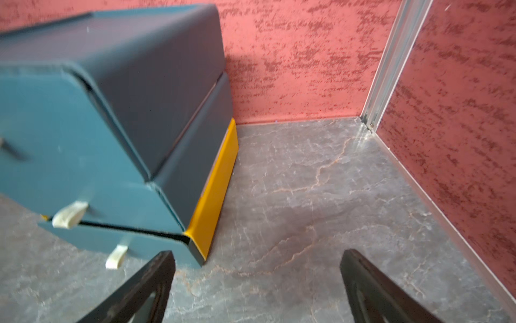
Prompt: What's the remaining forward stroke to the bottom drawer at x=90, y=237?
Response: 3.5 in

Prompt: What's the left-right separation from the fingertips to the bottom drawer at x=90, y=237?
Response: 7.7 in to the left

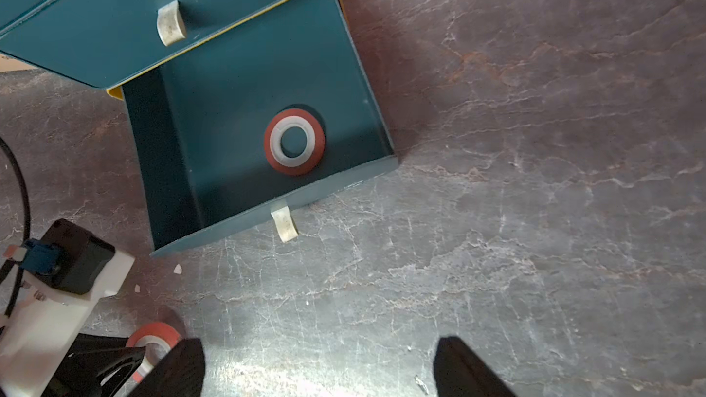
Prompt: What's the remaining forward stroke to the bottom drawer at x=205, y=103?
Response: 9.5 in

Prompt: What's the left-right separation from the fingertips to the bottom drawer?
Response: 4.2 in to the left

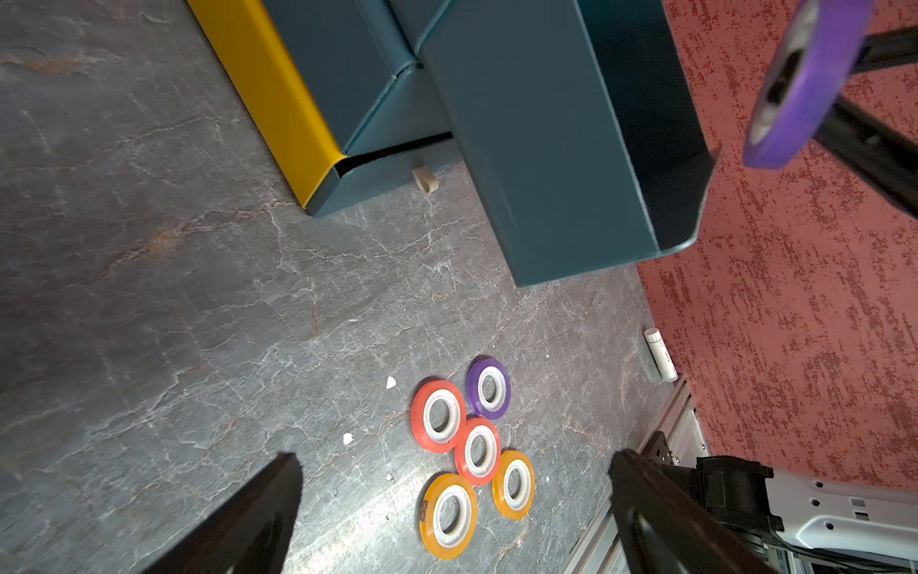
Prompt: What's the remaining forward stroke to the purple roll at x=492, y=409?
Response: 6.6 in

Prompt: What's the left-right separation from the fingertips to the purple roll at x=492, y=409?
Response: 1.4 in to the right

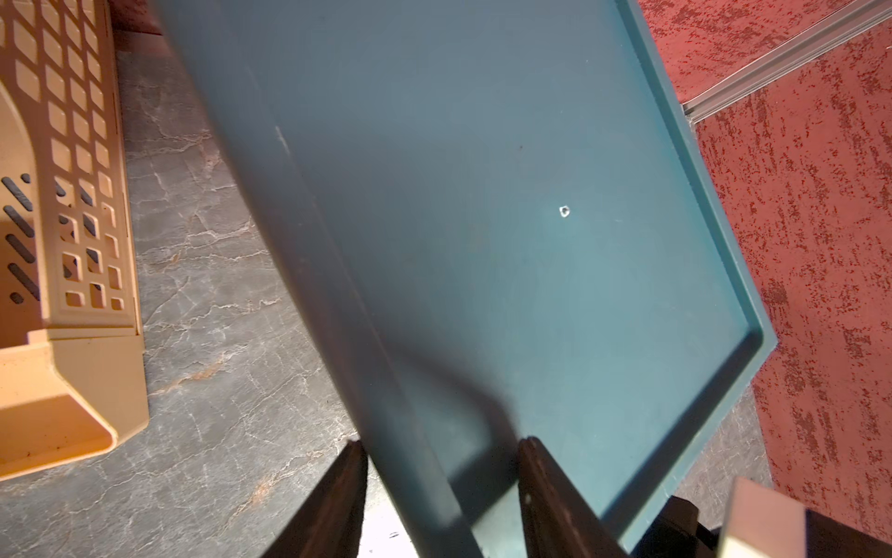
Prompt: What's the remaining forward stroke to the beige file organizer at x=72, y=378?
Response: 2.3 in

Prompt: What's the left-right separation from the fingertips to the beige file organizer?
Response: 7.5 in to the left

